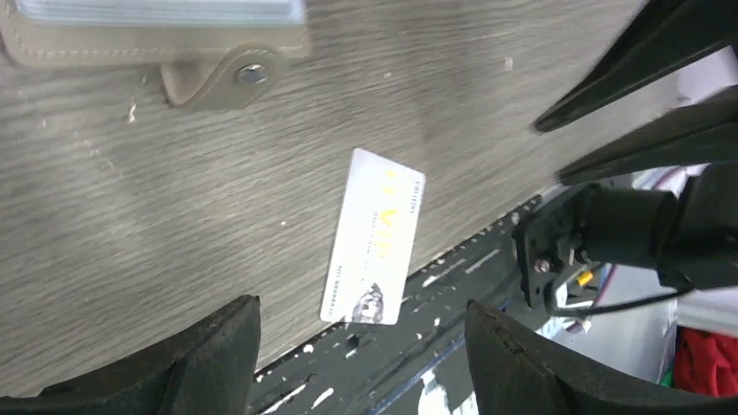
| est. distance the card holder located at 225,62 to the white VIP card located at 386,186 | 11 centimeters. |
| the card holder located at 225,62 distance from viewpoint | 13 centimeters. |
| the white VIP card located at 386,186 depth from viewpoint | 23 centimeters. |
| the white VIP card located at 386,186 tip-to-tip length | 9 centimeters. |
